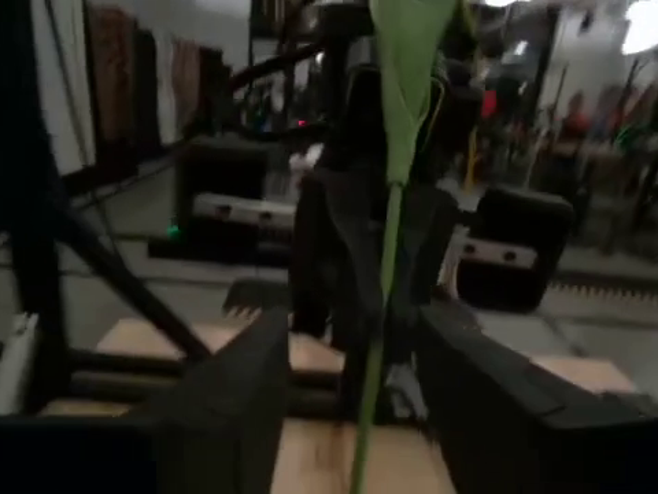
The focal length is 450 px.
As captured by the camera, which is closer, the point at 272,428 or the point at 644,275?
the point at 272,428

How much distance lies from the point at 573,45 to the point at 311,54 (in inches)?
211.32

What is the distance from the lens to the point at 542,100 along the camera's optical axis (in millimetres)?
4717

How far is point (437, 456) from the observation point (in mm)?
470

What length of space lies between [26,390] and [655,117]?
4.84m

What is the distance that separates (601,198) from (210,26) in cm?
420.2

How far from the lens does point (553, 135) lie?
466.6cm

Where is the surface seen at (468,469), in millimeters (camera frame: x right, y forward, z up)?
(24, 78, -39)

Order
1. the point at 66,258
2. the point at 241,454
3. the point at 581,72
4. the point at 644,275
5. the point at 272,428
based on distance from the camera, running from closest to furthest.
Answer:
the point at 241,454, the point at 272,428, the point at 66,258, the point at 644,275, the point at 581,72

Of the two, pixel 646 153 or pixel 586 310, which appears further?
pixel 646 153

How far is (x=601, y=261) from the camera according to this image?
147.74 inches

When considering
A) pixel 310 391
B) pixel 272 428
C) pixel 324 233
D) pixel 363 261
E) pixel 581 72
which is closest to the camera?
pixel 272 428

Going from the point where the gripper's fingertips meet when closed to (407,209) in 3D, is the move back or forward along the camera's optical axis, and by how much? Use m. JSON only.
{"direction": "forward", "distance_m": 0.086}

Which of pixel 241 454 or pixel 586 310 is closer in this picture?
pixel 241 454

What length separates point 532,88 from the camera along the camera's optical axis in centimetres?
475.5

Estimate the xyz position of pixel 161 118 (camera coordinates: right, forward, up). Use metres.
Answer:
(-1.679, 4.379, 1.279)

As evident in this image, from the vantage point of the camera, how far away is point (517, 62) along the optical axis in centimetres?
476.3

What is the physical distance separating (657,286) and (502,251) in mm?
3899

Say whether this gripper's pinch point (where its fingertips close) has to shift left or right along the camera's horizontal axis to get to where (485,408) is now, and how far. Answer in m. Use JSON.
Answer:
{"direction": "right", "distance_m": 0.018}

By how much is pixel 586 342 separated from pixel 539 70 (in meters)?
3.37

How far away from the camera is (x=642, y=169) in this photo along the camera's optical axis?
4027mm

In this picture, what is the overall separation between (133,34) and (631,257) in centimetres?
473.4

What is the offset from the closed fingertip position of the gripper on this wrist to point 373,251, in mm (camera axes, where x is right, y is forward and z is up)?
(10, 58, 17)

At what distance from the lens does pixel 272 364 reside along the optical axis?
3.02 inches

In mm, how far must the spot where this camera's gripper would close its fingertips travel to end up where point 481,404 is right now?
41

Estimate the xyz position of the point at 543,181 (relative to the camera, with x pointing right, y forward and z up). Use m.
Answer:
(2.187, 4.610, 0.666)

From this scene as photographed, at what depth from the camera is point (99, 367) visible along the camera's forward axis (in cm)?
52.1
